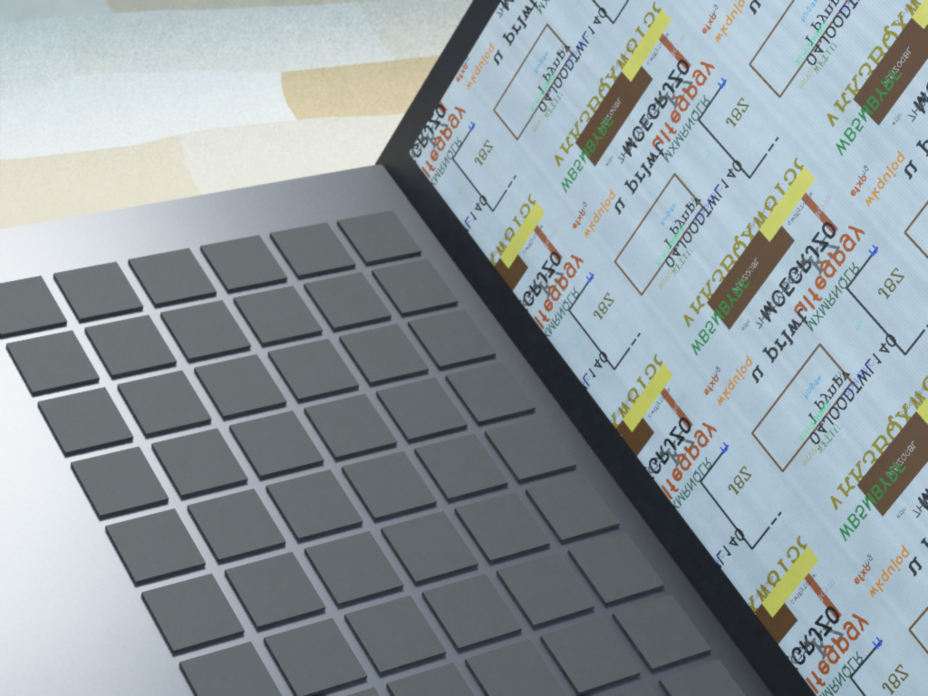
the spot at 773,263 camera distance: 47.7 cm
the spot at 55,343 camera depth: 49.7 cm
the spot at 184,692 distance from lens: 43.7 cm
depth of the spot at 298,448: 49.2 cm
